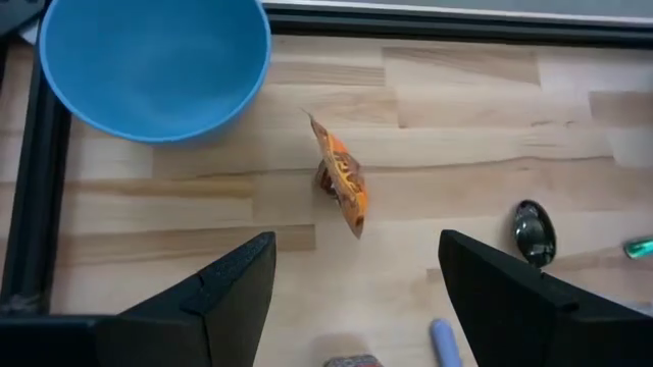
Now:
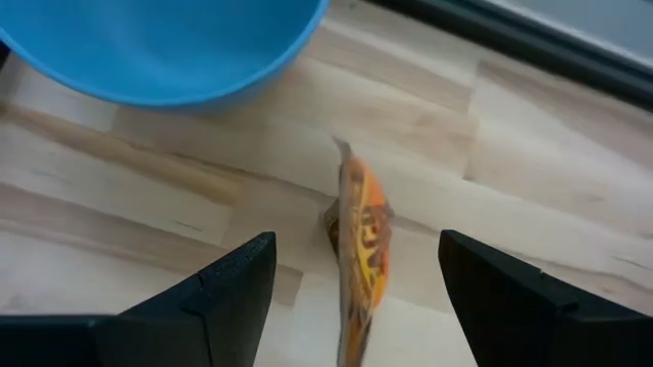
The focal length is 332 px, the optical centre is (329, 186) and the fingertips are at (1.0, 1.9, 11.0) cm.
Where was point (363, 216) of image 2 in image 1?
[335, 156]
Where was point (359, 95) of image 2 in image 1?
[308, 97]
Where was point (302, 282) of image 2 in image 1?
[316, 231]
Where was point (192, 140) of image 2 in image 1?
[210, 162]
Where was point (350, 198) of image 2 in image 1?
[323, 144]
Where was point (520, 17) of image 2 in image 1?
[402, 11]
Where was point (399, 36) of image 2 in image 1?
[320, 50]
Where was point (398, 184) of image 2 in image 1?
[358, 146]
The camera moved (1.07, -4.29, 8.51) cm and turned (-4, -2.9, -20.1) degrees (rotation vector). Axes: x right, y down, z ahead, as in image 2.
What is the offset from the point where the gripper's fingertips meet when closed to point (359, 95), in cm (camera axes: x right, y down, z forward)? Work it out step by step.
Match in image 1: (308, 97)
Lens distortion: small
With the camera's turn undone = (308, 97) rotated by (4, 2.9, 20.1) degrees = (361, 73)
Disparity in y = 73 - 95 = -22 px
Pixels from centre = 73 - 186 = -113 px
Depth = (focal length * move down - pixels from centre * move ahead) / disparity = (332 * (-4.29) - (-113) * 8.51) / (-22) = (-1424.28 - (-961.63)) / (-22) = -462.65 / (-22) = 21.0 cm
Right of the camera = (x - centre x) * depth / focal length = (359 - 329) * 21.0 / 332 = 1.9 cm
Down from the camera = (y - centre y) * depth / focal length = (95 - 186) * 21.0 / 332 = -5.8 cm
From the fingertips = (right, down, depth) - fingertips = (1.9, -5.8, 21.0) - (1.0, 1.9, 11.0) = (0.9, -7.7, 10.0) cm
Between the fingers? no
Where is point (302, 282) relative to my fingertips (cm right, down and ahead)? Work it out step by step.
Match in image 1: (316, 231)
Lens distortion: small
With the camera's turn undone = (316, 231) rotated by (4, 2.9, 20.1) degrees = (322, 204)
Disparity in y = 204 - 282 = -78 px
Pixels from centre = 204 - 186 = 18 px
Depth = (focal length * move down - pixels from centre * move ahead) / disparity = (332 * (-4.29) - 18 * 8.51) / (-78) = (-1424.28 - 153.18) / (-78) = -1577.46 / (-78) = 20.2 cm
Right of the camera = (x - centre x) * depth / focal length = (302 - 329) * 20.2 / 332 = -1.6 cm
Down from the camera = (y - centre y) * depth / focal length = (282 - 186) * 20.2 / 332 = 5.8 cm
From the fingertips = (right, down, depth) - fingertips = (-1.6, 5.8, 20.2) - (1.0, 1.9, 11.0) = (-2.6, 3.9, 9.2) cm
Between the fingers? no
